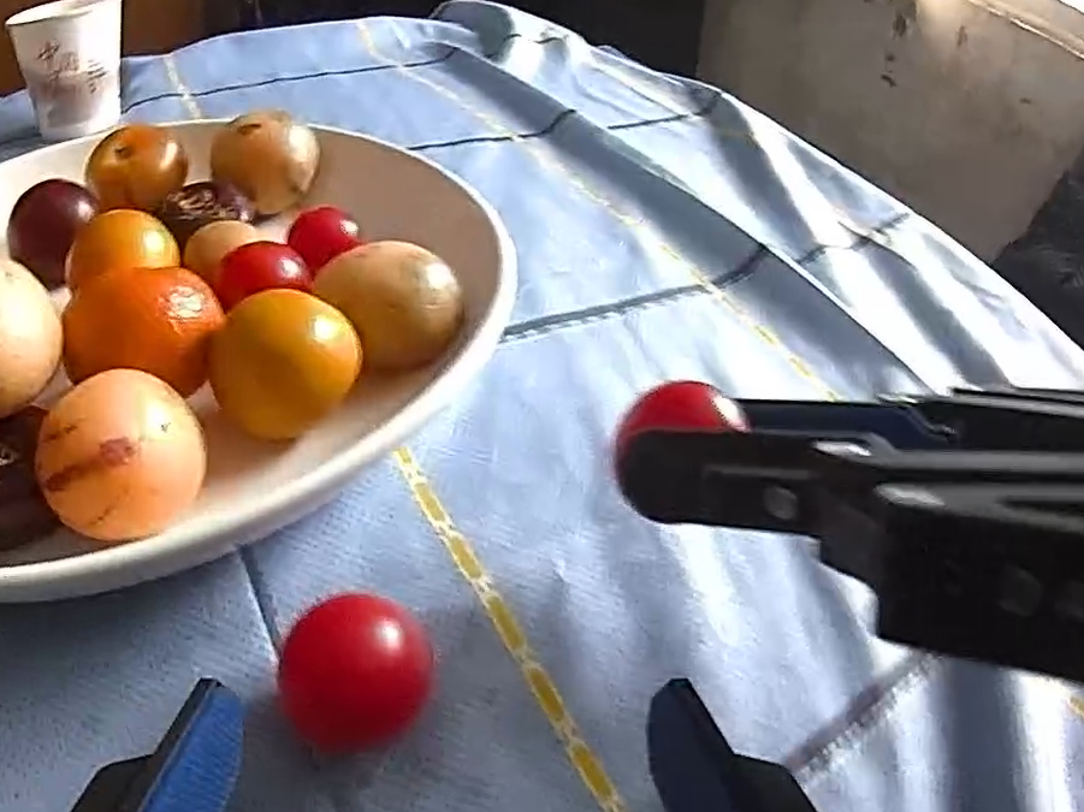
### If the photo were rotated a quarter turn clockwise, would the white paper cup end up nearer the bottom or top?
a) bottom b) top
b

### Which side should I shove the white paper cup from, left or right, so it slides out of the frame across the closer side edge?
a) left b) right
b

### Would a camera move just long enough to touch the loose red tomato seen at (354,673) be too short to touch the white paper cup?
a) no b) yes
b

